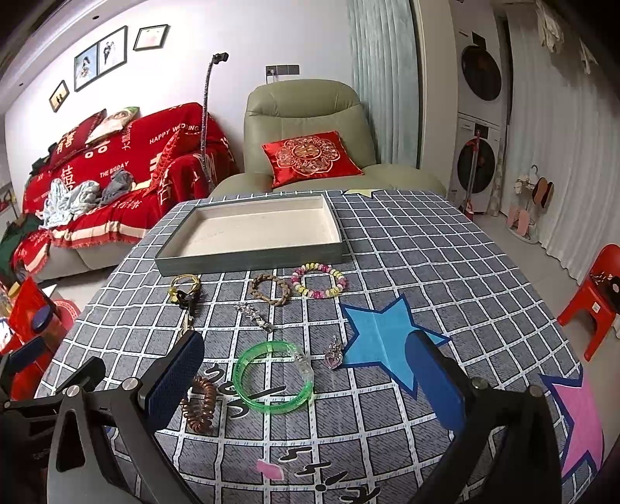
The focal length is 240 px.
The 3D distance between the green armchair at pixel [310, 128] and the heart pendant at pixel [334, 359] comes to 133.9 centimetres.
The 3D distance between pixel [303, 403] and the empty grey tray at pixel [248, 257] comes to 21.0 centimetres.
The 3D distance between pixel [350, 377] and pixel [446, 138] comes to 147.1 centimetres.
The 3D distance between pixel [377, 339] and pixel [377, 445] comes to 11.4 centimetres.
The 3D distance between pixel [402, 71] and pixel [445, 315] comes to 130.9 centimetres.
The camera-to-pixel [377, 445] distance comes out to 14.5 centimetres.
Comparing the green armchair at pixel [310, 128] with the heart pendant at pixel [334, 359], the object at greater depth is the green armchair.
